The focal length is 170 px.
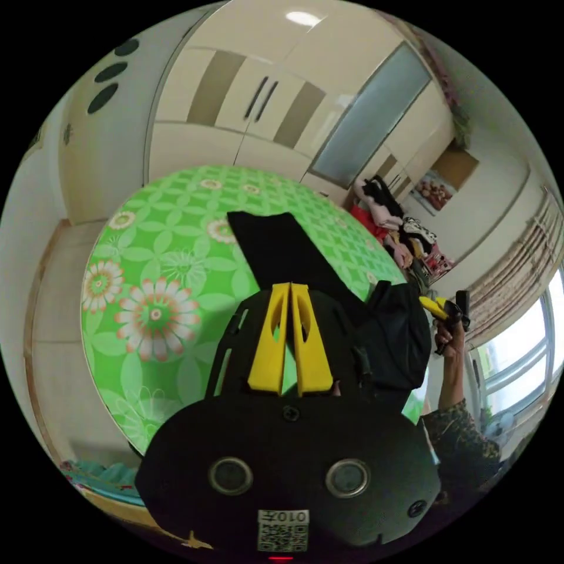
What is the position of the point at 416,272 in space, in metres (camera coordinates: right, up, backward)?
(1.308, 0.155, -1.305)

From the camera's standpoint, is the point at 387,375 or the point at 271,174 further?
the point at 271,174

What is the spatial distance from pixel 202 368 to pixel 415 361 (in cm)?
50.2

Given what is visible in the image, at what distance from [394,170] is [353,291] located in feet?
4.786

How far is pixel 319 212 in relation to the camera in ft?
2.057

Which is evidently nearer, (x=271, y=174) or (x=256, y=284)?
(x=256, y=284)

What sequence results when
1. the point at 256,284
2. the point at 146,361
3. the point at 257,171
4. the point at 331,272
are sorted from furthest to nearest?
the point at 257,171
the point at 331,272
the point at 256,284
the point at 146,361

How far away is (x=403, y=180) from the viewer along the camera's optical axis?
116.7 centimetres

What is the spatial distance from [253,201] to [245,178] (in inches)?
6.82

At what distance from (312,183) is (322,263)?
890 mm

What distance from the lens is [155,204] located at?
27.9cm

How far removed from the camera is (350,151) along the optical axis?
82.9cm

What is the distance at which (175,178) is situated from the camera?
360mm

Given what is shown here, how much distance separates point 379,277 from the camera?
567 millimetres

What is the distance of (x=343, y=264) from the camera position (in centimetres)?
47.6

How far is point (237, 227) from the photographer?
0.347 m

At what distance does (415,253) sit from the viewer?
4.265 ft

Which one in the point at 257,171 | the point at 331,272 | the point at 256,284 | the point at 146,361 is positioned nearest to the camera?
the point at 146,361

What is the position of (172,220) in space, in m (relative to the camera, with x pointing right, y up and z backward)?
(-0.229, 0.139, -0.279)

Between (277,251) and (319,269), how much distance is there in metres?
0.112

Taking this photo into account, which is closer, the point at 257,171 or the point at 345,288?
the point at 345,288

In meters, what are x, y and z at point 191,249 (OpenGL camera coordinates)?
(-0.166, 0.070, -0.266)

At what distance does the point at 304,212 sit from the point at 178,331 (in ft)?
1.746
